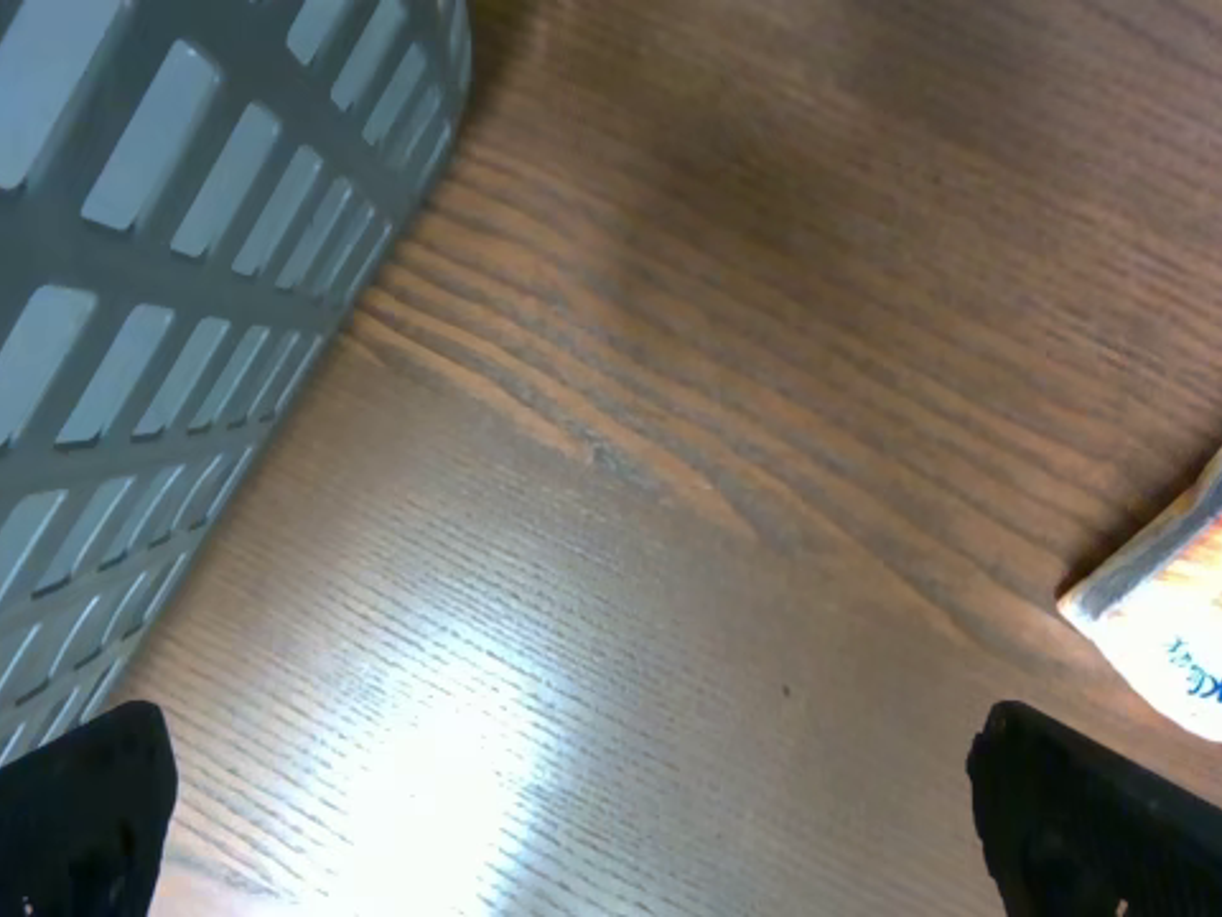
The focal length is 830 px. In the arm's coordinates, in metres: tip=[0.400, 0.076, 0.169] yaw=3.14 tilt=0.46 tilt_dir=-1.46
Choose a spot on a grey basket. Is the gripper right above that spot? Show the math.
Grey basket: at (85, 189)
Going straight down, the gripper lands at: (592, 560)
Offset right in the image ≈ -0.060 m
Offset up in the image ≈ 0.068 m
Image right, in the arm's axes = (cos(yaw), sin(yaw)) = (cos(3.14), sin(3.14)) = (-1.000, 0.002)
Image up, in the arm's axes = (-sin(yaw), cos(yaw)) = (-0.002, -1.000)
Move = offset right * image right + offset up * image up = -0.060 * (-1.000, 0.002) + 0.068 * (-0.002, -1.000) = (0.060, -0.068) m
Goal = tip + move = (0.400, 0.076) + (0.060, -0.068) = (0.460, 0.008) m
Distance to move = sqrt(0.060^2 + (-0.068)^2) = 0.091 m
Lined up (within 0.02 m)? 0.091 >= 0.02, so no
